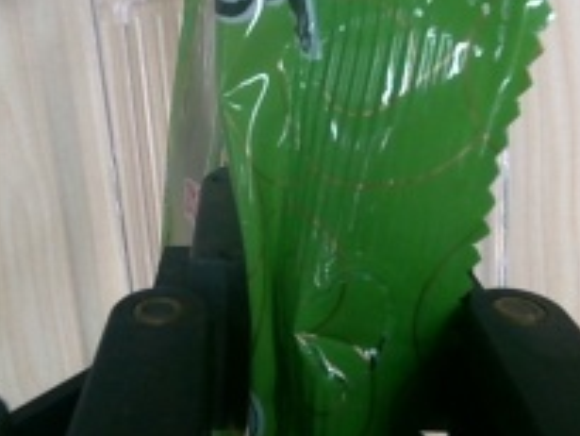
Give a pixel on a crinkled green packet, and its distance along the optical axis in millimetres. Answer: (372, 92), 65 mm
Is the separation between point (15, 434) and the camera under 25 mm? Answer: No.
